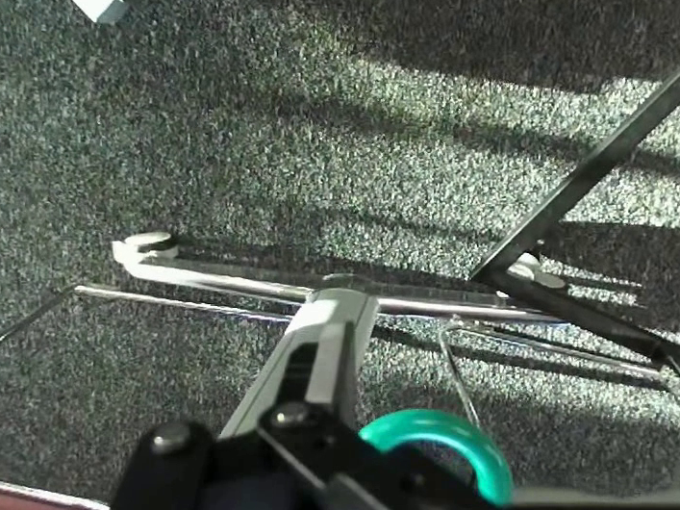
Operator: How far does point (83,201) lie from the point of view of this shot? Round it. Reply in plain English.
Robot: In camera coordinates, point (83,201) has a depth of 100cm.
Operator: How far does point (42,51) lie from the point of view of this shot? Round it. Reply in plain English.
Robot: In camera coordinates, point (42,51) has a depth of 94cm.
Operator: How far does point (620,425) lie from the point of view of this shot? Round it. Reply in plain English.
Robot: In camera coordinates, point (620,425) has a depth of 96cm.
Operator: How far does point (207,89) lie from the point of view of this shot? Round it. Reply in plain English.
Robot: In camera coordinates, point (207,89) has a depth of 92cm.
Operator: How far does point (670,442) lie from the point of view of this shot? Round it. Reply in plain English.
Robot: In camera coordinates, point (670,442) has a depth of 95cm.
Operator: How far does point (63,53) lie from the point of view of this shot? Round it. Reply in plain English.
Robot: In camera coordinates, point (63,53) has a depth of 94cm.
